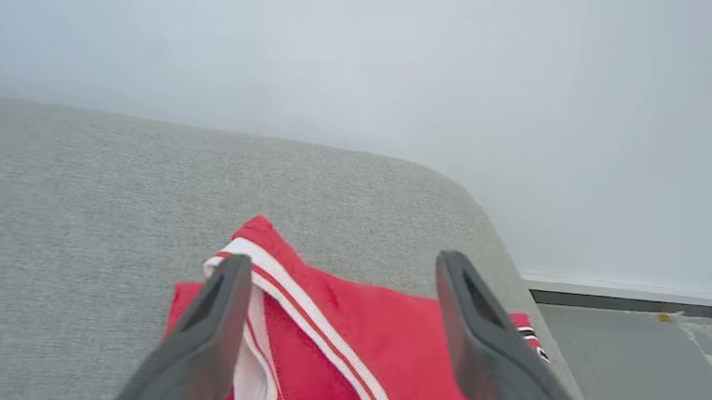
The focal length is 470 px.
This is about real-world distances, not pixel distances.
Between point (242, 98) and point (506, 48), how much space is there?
287 mm

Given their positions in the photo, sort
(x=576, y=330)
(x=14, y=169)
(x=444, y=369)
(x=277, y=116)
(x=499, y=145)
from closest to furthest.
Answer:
1. (x=444, y=369)
2. (x=14, y=169)
3. (x=277, y=116)
4. (x=499, y=145)
5. (x=576, y=330)

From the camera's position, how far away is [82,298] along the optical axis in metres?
0.21

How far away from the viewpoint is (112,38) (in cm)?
45.8

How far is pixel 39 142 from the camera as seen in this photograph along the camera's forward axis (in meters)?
0.30

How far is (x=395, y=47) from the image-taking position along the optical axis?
49.9cm

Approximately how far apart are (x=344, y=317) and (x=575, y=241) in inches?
23.75

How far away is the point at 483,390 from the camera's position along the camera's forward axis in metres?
0.08

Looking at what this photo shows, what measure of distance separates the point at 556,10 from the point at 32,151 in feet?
1.59

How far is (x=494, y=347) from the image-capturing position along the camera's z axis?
0.08 metres

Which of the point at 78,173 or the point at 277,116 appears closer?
the point at 78,173

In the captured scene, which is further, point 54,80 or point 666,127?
point 666,127

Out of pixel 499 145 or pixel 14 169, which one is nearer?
pixel 14 169

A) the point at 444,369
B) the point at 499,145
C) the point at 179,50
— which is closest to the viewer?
the point at 444,369

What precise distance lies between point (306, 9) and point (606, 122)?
389 mm

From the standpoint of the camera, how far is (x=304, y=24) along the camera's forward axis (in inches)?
18.64

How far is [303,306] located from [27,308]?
126 mm

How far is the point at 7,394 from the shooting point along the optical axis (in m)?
0.17

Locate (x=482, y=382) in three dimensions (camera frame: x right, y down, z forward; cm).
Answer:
(2.2, 3.2, 7.9)

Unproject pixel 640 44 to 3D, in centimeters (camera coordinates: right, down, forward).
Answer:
(31.7, -17.3, 53.1)

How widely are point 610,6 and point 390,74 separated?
9.37 inches

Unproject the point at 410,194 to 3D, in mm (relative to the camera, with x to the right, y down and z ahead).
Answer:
(47, -5, 397)

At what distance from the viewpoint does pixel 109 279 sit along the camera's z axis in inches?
8.97
